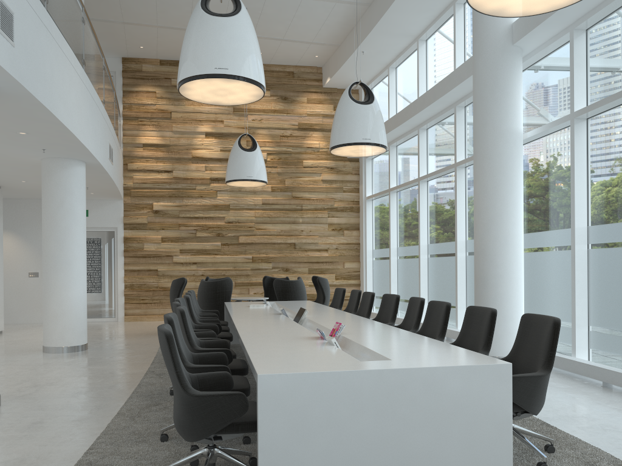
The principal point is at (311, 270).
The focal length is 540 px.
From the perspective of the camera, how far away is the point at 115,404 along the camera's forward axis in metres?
5.25

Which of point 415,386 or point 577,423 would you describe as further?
point 577,423

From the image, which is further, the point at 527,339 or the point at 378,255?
the point at 378,255

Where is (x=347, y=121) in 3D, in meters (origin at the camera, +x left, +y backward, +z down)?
(-0.53, -7.84, -2.17)

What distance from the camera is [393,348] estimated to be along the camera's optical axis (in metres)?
3.79

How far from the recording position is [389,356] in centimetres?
345

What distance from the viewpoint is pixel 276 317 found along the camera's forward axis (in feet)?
20.9

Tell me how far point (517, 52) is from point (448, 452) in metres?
6.11

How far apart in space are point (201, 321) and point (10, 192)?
7.67 metres

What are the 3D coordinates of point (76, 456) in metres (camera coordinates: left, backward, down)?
(1.64, -3.78, 1.31)

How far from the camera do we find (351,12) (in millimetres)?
11339

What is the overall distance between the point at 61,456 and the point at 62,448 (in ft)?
0.59

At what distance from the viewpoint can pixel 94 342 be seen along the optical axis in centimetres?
978

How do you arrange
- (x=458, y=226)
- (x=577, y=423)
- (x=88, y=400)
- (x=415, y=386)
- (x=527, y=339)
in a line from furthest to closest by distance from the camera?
(x=458, y=226)
(x=88, y=400)
(x=577, y=423)
(x=527, y=339)
(x=415, y=386)

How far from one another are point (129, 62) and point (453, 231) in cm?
926

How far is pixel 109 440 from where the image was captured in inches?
161

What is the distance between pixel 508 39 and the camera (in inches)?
284

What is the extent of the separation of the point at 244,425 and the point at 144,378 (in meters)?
3.70

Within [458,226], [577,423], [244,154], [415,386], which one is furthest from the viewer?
[244,154]

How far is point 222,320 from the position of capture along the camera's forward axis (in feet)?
32.3

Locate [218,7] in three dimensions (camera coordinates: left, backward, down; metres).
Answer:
(1.91, -11.08, -5.41)

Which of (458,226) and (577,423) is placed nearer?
(577,423)

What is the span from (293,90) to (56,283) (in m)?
8.40
